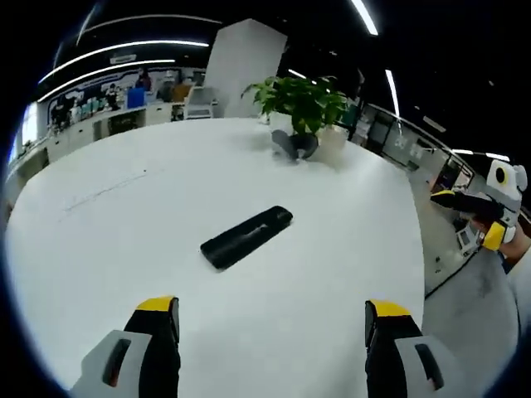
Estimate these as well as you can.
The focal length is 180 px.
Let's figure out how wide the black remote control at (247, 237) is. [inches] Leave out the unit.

1.6

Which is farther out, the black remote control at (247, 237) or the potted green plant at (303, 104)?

potted green plant

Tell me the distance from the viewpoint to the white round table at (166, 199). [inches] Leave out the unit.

10.5

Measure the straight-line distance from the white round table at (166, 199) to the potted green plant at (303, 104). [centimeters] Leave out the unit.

48.4

